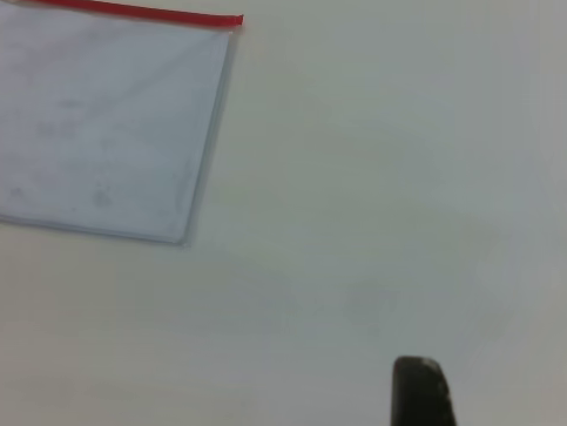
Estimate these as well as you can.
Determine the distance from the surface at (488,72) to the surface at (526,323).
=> 23.6cm
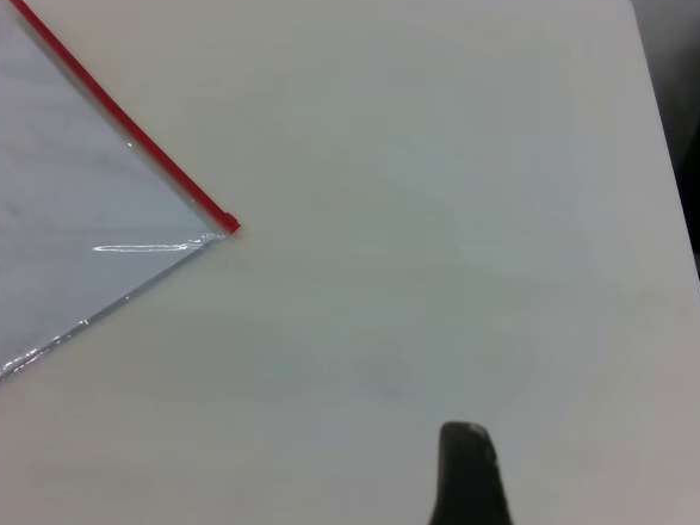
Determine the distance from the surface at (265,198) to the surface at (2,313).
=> 20.6cm
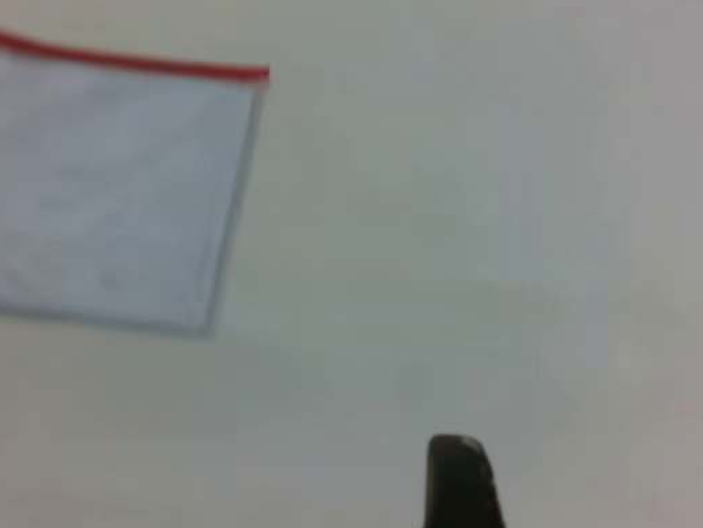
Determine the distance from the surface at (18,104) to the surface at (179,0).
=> 16.3cm
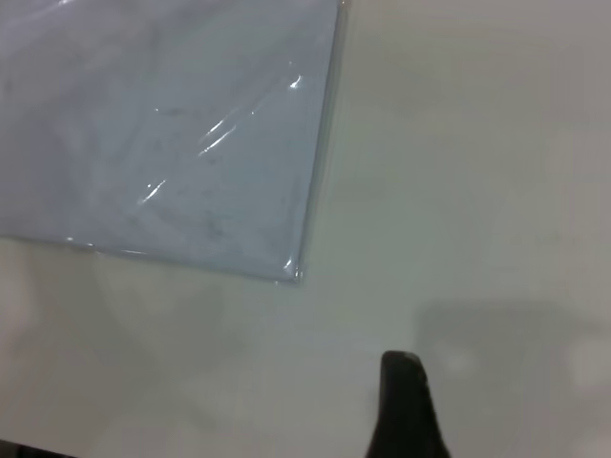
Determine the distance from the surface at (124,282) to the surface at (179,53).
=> 18.3cm
